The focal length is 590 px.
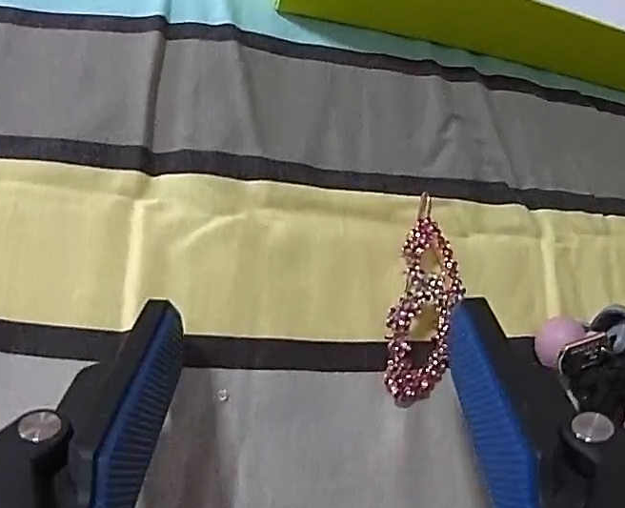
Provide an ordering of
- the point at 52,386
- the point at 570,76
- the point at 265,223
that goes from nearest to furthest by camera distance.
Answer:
1. the point at 52,386
2. the point at 265,223
3. the point at 570,76

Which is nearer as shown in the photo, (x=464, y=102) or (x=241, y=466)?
(x=241, y=466)

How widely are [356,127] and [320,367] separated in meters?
0.07

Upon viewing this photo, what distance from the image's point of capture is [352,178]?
165 mm

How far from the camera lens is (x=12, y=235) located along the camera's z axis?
130 mm

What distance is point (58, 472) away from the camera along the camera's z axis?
7.5 centimetres

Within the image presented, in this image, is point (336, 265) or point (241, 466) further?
point (336, 265)

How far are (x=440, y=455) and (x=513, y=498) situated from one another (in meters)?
0.06

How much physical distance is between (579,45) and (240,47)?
127mm

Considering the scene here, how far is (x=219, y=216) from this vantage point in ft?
0.48

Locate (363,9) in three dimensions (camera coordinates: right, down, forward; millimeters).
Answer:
(17, -82, 184)

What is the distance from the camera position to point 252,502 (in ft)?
0.40

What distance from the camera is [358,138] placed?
0.17 m

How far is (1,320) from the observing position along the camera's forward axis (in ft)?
0.40

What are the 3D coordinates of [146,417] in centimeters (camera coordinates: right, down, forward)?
(-2.8, 2.9, 9.7)

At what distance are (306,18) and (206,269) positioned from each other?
0.325ft

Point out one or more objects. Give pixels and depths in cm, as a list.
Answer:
- pink bead charm [560,336]: 14.8 cm
- beaded pink hair clip [424,323]: 14.9 cm
- striped cloth [16,96]: 14.5 cm

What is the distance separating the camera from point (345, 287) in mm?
150
